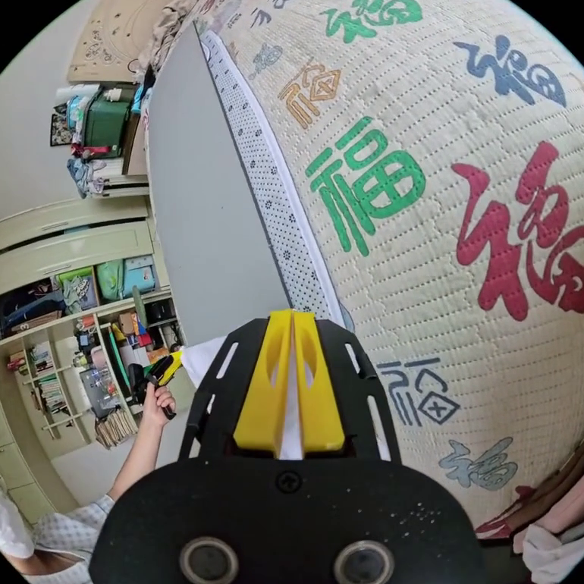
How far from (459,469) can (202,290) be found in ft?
1.84

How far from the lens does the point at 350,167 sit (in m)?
0.20

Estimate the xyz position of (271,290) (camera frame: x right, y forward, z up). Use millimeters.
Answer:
(-28, 299, 2)

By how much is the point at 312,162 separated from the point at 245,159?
0.13 m

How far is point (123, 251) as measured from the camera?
6.944 ft

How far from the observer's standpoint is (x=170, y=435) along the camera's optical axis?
2327 mm

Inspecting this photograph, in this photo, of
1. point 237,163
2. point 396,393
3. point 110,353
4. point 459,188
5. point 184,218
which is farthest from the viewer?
point 110,353

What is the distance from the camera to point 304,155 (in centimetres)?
23.6

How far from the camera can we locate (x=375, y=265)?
0.20 meters

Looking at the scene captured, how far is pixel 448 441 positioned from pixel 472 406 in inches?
2.24

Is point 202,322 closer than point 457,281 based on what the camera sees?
No

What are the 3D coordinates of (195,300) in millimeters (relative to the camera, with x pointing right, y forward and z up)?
(-245, 515, -17)

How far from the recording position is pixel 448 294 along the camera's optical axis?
6.21 inches

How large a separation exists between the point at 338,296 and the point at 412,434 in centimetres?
19.3

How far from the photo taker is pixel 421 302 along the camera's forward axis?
0.18 m

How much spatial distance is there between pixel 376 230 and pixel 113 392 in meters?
2.88

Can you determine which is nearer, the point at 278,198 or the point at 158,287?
the point at 278,198

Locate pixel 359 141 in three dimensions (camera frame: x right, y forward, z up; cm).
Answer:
(6.7, 18.5, 15.4)

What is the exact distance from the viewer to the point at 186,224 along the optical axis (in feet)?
1.57

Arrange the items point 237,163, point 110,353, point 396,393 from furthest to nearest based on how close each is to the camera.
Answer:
point 110,353
point 237,163
point 396,393

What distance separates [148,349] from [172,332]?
1.532ft

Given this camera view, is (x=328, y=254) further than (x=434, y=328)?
Yes

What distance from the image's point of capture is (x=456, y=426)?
0.16m
